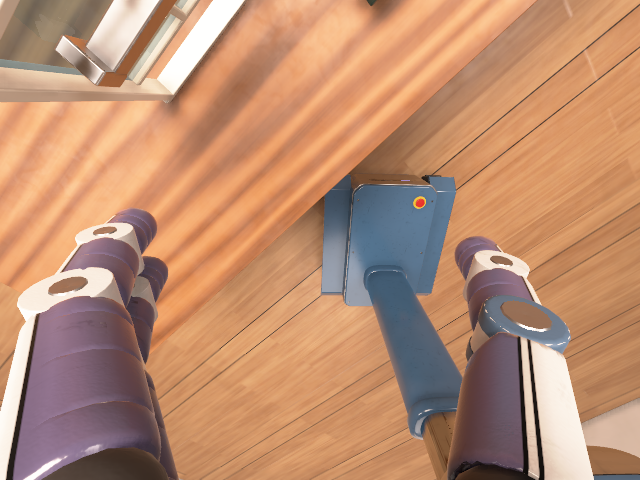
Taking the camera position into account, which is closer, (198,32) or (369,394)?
(198,32)

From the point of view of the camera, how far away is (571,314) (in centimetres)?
169.9

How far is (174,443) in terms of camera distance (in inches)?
84.20

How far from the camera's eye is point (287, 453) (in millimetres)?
2259

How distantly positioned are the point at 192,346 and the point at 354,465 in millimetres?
1790

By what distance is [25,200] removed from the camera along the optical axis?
478 millimetres

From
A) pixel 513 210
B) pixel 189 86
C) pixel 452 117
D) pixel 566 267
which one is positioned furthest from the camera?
pixel 566 267

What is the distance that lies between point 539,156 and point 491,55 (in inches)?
19.74

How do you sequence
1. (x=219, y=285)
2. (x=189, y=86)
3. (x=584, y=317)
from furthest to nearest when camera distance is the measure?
(x=584, y=317) > (x=219, y=285) > (x=189, y=86)

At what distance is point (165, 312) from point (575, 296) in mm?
2101

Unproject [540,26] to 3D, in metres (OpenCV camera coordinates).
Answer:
(0.819, -0.793, 1.044)

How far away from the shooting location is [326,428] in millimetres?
2127

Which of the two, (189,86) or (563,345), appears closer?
(563,345)

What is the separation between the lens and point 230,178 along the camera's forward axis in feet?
1.558

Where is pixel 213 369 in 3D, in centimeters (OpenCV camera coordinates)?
(-68.0, 82.7, 179.4)

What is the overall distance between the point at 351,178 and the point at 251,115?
2.513 ft

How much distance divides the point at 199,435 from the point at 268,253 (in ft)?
5.506

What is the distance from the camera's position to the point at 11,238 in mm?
508

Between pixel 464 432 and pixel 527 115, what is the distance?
151.6 cm

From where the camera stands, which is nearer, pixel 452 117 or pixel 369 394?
pixel 452 117

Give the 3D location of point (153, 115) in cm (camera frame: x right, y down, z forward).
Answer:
(-25.3, -18.9, 42.7)

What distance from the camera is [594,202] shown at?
1373mm

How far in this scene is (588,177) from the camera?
1314mm
